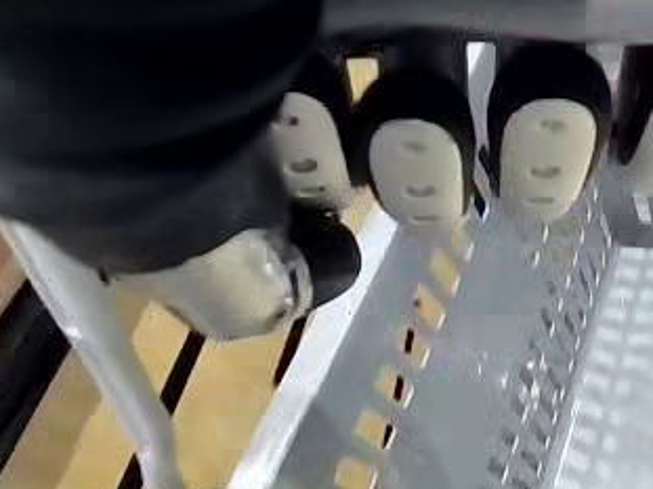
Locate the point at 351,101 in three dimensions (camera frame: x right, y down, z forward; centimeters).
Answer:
(0.4, -2.2, 9.8)

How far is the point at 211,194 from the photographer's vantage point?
7.4 cm

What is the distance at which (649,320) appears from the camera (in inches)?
12.37

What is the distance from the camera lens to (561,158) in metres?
0.09

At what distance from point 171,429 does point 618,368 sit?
24.1 cm

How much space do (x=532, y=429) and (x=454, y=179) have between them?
0.22 meters

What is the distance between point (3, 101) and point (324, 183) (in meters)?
0.05

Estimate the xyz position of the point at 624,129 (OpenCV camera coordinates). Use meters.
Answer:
(0.045, -0.018, 0.090)

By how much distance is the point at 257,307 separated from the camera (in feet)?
0.32

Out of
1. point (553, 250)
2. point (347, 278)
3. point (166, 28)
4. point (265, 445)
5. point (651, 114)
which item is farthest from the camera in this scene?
point (553, 250)

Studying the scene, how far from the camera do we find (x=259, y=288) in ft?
0.31

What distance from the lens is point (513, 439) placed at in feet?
0.88

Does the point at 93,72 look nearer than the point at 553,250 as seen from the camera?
Yes

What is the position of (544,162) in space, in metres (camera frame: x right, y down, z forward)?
(0.033, -0.013, 0.093)

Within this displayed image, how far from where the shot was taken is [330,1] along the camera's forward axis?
0.229ft

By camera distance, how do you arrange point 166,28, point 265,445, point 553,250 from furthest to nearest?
point 553,250 > point 265,445 > point 166,28

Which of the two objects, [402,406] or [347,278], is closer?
[347,278]

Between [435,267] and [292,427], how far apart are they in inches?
3.20

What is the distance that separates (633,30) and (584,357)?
0.29 meters

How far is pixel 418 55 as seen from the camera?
8.8 cm

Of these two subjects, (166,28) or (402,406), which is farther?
(402,406)

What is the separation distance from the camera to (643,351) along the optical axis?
0.31 m

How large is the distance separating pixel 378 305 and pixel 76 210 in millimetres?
130
